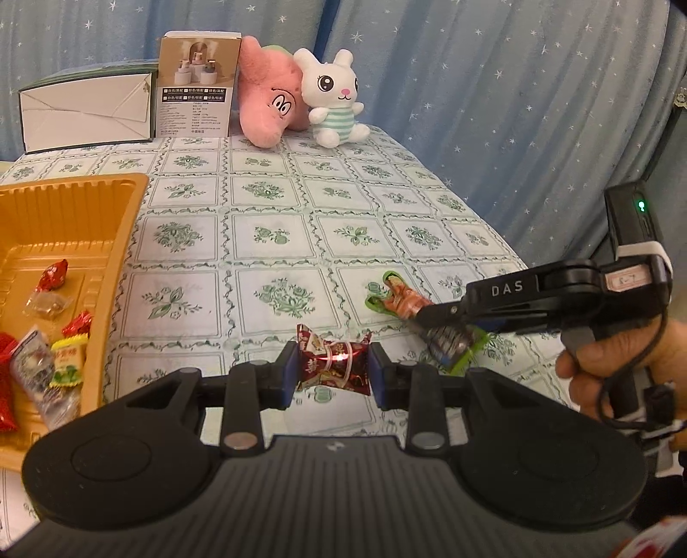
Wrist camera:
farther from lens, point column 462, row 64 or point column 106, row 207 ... point column 462, row 64
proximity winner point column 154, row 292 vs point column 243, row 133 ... point column 154, row 292
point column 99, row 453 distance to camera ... 0.045 metres
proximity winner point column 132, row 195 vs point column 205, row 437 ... point column 205, row 437
